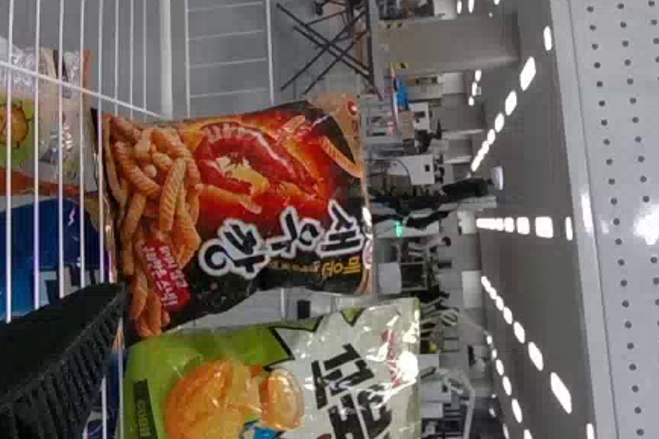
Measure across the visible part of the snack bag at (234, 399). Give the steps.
Physical span ≈ 21.9 cm
Edges: (125, 399), (416, 399)
Span in the image = 416 − 125 = 291 px
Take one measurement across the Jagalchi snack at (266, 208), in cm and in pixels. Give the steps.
Physical span ≈ 18.1 cm
Edges: (116, 224), (362, 198)
Span in the image = √((362 − 116)² + (224 − 198)²) = 247 px
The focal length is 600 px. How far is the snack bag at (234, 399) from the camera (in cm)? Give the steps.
Distance from the camera = focal length × physical span ÷ span in the image = 600 × 21.9 ÷ 291 = 45.2 cm
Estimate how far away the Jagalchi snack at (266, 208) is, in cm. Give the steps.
Distance from the camera = focal length × physical span ÷ span in the image = 600 × 18.1 ÷ 247 = 44.0 cm
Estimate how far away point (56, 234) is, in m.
0.45
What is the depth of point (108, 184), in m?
0.43
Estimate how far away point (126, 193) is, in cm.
42.3
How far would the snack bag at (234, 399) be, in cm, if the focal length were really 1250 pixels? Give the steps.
Distance from the camera = focal length × physical span ÷ span in the image = 1250 × 21.9 ÷ 291 = 94.1 cm
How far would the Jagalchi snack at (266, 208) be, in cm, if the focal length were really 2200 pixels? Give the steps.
Distance from the camera = focal length × physical span ÷ span in the image = 2200 × 18.1 ÷ 247 = 161.2 cm
